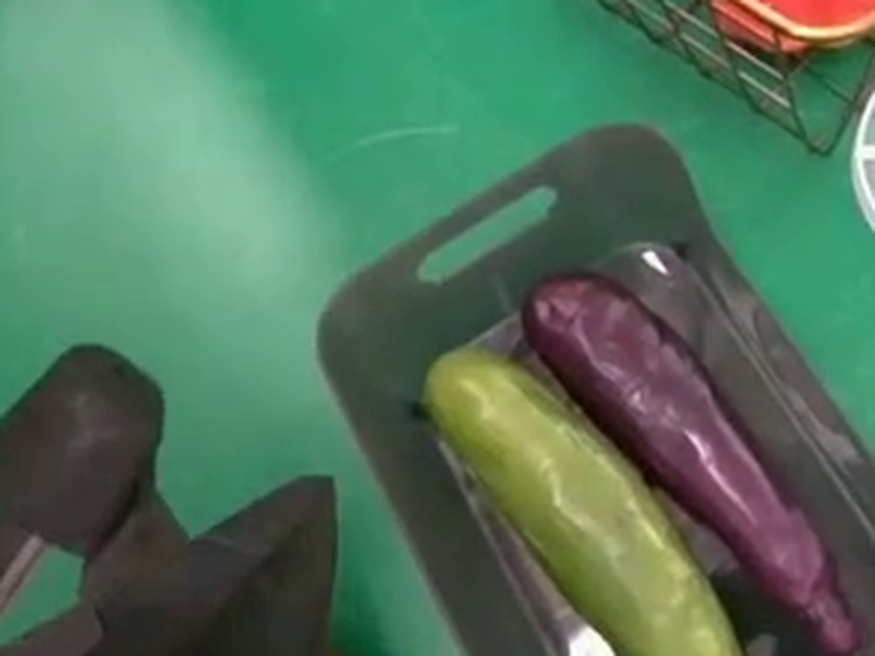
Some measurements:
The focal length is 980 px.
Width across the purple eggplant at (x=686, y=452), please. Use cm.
The purple eggplant at (x=686, y=452) is roughly 3.3 cm across.
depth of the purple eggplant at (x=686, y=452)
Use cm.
The purple eggplant at (x=686, y=452) has a depth from the camera of 33.4 cm.
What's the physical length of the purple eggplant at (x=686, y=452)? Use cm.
The overall length of the purple eggplant at (x=686, y=452) works out to 16.0 cm.
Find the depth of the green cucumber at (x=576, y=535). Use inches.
The camera sees the green cucumber at (x=576, y=535) at a depth of 12.8 in.
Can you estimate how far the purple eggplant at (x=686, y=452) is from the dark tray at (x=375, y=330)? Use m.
A straight line from the dark tray at (x=375, y=330) to the purple eggplant at (x=686, y=452) would be 0.118 m long.
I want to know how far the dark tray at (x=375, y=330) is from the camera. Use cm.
Seen from the camera, the dark tray at (x=375, y=330) lies at a depth of 34.8 cm.
